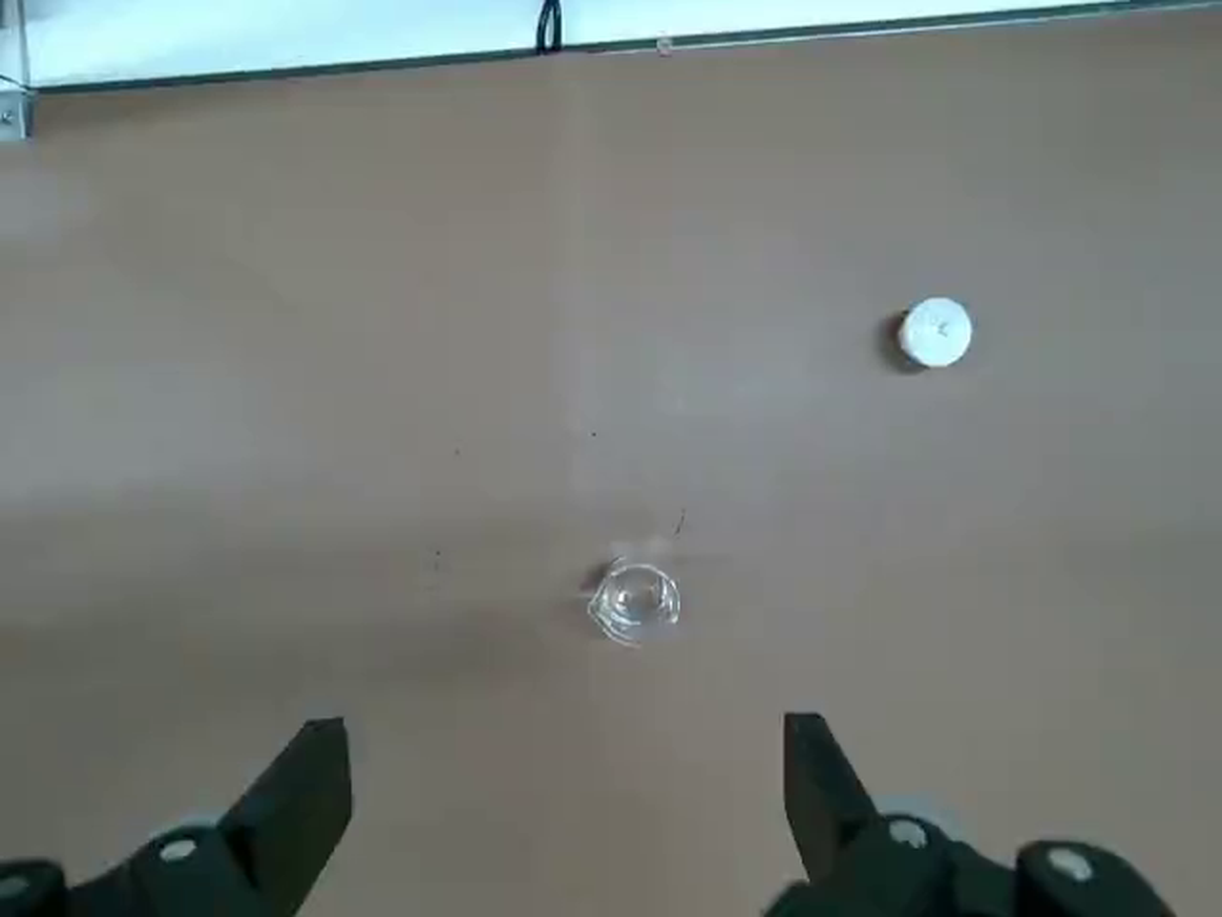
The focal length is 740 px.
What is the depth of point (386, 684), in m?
0.592
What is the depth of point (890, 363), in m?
0.584
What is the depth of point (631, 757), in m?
0.590
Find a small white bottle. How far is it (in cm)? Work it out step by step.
Location: (932, 333)
Edges: (896, 332), (972, 332)
Apparent size = 972 - 896 = 76 px
True size ≈ 5.8 cm
Distance from the camera = focal length × true size / apparent size = 740 × 5.8 / 76 = 56.5 cm
